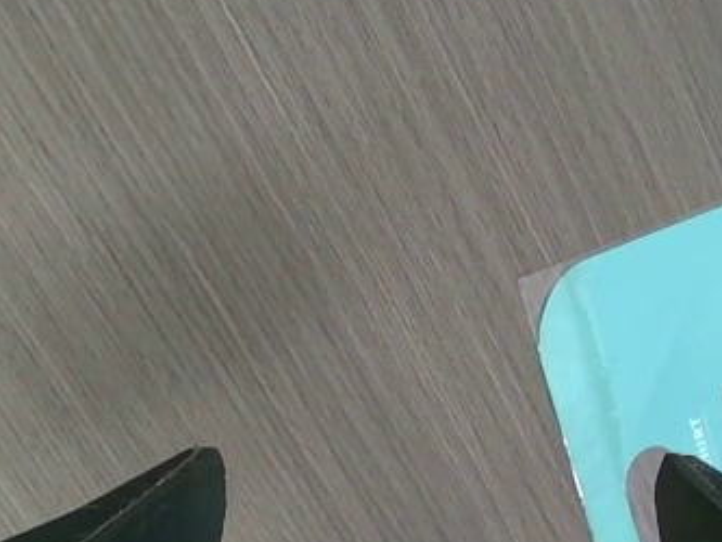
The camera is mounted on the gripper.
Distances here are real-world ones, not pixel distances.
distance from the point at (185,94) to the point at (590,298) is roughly 6.6 in
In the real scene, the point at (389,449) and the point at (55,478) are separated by 4.3 in, point to point.
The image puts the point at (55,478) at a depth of 10.4 in.
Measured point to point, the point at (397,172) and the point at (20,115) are 4.8 in apart.
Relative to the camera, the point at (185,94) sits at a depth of 11.2 in.
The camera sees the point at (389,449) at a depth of 11.8 in.
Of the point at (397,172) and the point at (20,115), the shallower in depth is the point at (20,115).
